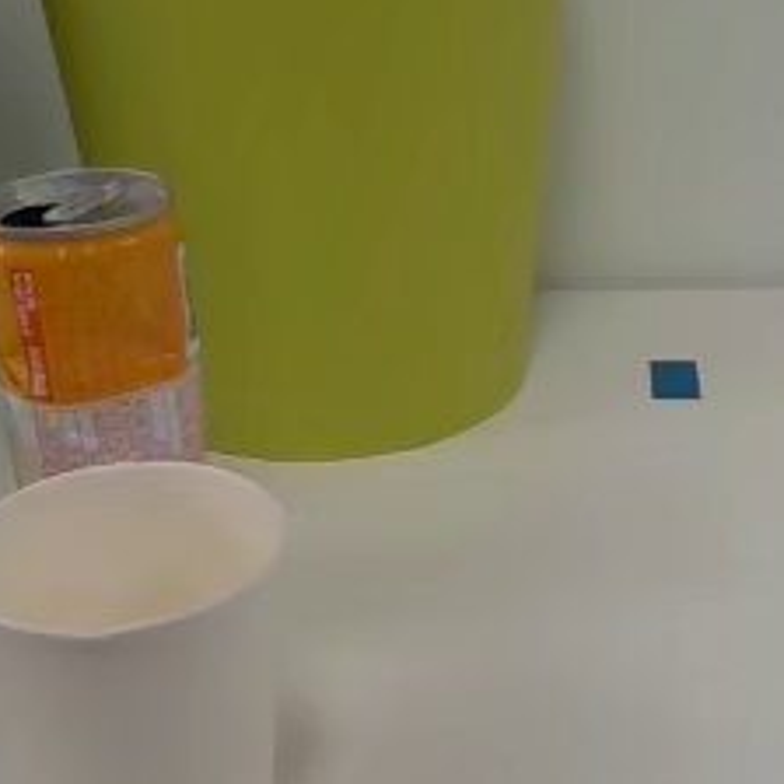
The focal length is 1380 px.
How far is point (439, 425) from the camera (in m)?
0.507
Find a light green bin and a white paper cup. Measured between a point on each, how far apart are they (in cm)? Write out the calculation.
Light green bin: at (337, 36), depth ≈ 41.6 cm
White paper cup: at (134, 649), depth ≈ 26.7 cm
Gap in the image plane ≈ 17.6 cm
Depth gap = 41.6 - 26.7 = 14.9 cm
Distance = sqrt(gap in the image plane^2 + depth gap^2) = sqrt(17.6^2 + 14.9^2) = 23.1 cm
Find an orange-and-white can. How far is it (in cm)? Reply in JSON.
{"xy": [85, 306], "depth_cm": 33.2}
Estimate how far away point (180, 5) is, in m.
0.413
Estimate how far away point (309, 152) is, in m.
0.437
